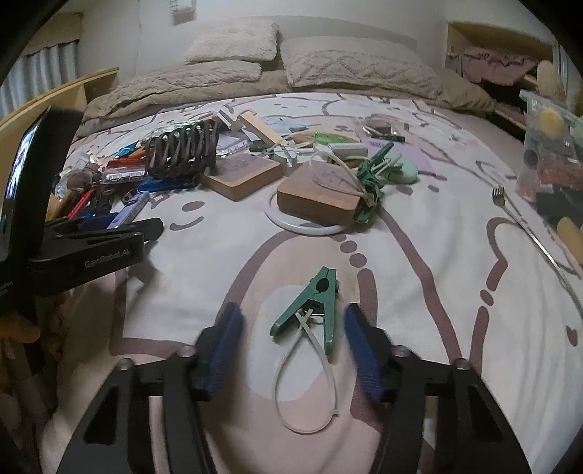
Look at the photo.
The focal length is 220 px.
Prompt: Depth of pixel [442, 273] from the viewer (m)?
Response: Approximately 0.131 meters

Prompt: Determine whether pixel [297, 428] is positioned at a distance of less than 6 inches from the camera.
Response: Yes

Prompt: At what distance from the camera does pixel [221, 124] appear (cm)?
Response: Approximately 30.9 centimeters

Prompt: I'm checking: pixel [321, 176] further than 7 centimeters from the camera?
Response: Yes

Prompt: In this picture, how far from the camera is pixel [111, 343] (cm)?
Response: Approximately 9.7 centimeters

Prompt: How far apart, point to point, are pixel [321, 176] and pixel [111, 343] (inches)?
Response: Approximately 8.0 inches

